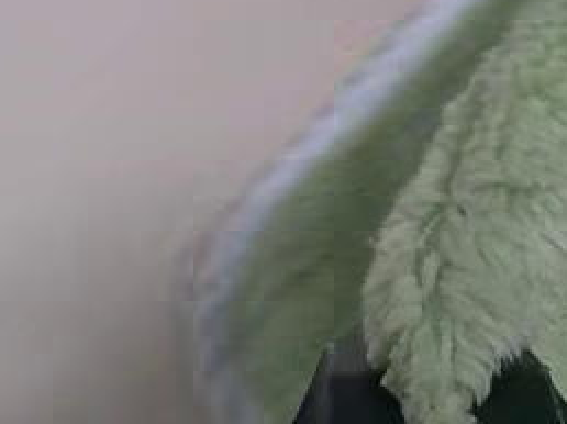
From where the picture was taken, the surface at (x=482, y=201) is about 0.075m away.
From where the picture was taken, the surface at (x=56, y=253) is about 0.196m away.
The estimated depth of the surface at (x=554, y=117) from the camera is 0.080m.
